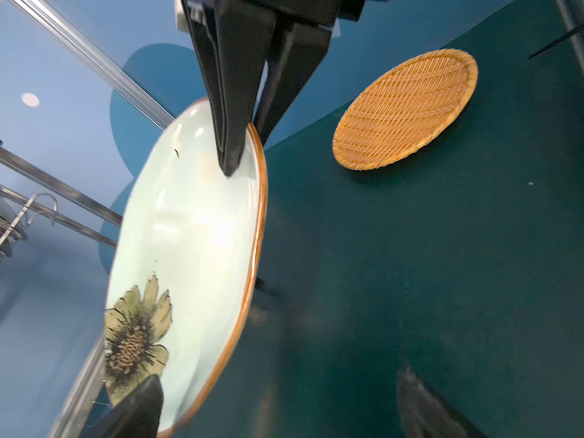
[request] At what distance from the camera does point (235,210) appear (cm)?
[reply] Roughly 13.6 centimeters from the viewpoint.
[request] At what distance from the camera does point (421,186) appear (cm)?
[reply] Roughly 28.5 centimeters from the viewpoint.
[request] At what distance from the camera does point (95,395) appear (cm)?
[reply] Roughly 42.1 centimeters from the viewpoint.
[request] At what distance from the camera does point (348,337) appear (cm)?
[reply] Roughly 24.3 centimeters from the viewpoint.
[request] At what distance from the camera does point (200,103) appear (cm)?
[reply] Roughly 17.1 centimeters from the viewpoint.
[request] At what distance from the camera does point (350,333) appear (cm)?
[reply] Roughly 24.3 centimeters from the viewpoint.
